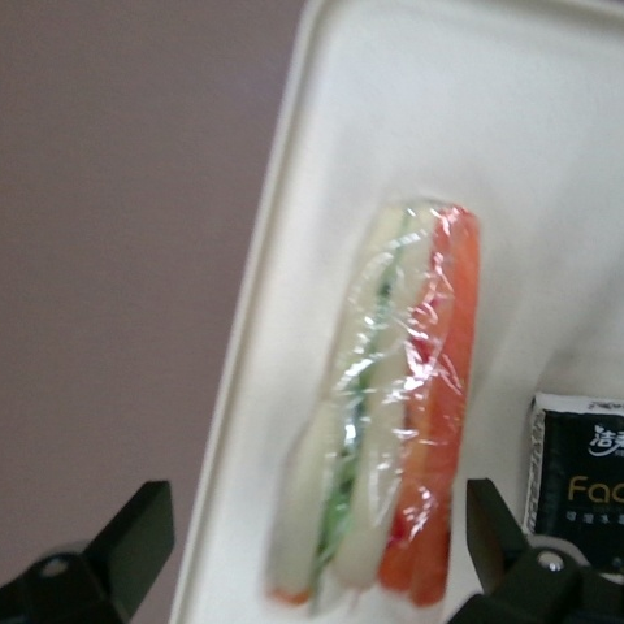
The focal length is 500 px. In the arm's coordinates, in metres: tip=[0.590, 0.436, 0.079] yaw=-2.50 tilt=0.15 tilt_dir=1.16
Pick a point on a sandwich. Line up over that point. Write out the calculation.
Sandwich: at (388, 417)
Going straight down, the gripper lands at: (343, 432)
Gap right in the image: about 0.018 m
Gap up in the image: about 0.007 m
Image right, in the arm's axes = (cos(yaw), sin(yaw)) = (cos(-2.50), sin(-2.50)) = (-0.801, -0.598)
Image up, in the arm's axes = (-sin(yaw), cos(yaw)) = (0.598, -0.801)
Move = gap right * image right + gap up * image up = 0.018 * (-0.801, -0.598) + 0.007 * (0.598, -0.801) = (-0.010, -0.016) m
Goal = tip + move = (0.590, 0.436) + (-0.010, -0.016) = (0.580, 0.420) m
Length of the move = sqrt((-0.010)^2 + (-0.016)^2) = 0.019 m
Lined up to begin with (within 0.02 m)? 0.019 < 0.02, so yes
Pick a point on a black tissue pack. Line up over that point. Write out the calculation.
Black tissue pack: at (603, 482)
Going straight down, the gripper lands at: (343, 432)
Gap right in the image: about 0.102 m
Gap up in the image: about -0.024 m
Image right, in the arm's axes = (cos(yaw), sin(yaw)) = (cos(-2.50), sin(-2.50)) = (-0.801, -0.598)
Image up, in the arm's axes = (-sin(yaw), cos(yaw)) = (0.598, -0.801)
Move = gap right * image right + gap up * image up = 0.102 * (-0.801, -0.598) + (-0.024) * (0.598, -0.801) = (-0.096, -0.042) m
Goal = tip + move = (0.590, 0.436) + (-0.096, -0.042) = (0.494, 0.394) m
Length of the move = sqrt((-0.096)^2 + (-0.042)^2) = 0.105 m
Lined up to begin with (within 0.02 m)? 0.105 >= 0.02, so no
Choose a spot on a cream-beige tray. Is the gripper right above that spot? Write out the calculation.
Cream-beige tray: at (610, 168)
Going straight down, the gripper lands at: (343, 432)
Gap right in the image: about 0.104 m
Gap up in the image: about 0.098 m
Image right, in the arm's axes = (cos(yaw), sin(yaw)) = (cos(-2.50), sin(-2.50)) = (-0.801, -0.598)
Image up, in the arm's axes = (-sin(yaw), cos(yaw)) = (0.598, -0.801)
Move = gap right * image right + gap up * image up = 0.104 * (-0.801, -0.598) + 0.098 * (0.598, -0.801) = (-0.025, -0.141) m
Goal = tip + move = (0.590, 0.436) + (-0.025, -0.141) = (0.565, 0.295) m
Length of the move = sqrt((-0.025)^2 + (-0.141)^2) = 0.143 m
Lined up (within 0.02 m)? 0.143 >= 0.02, so no
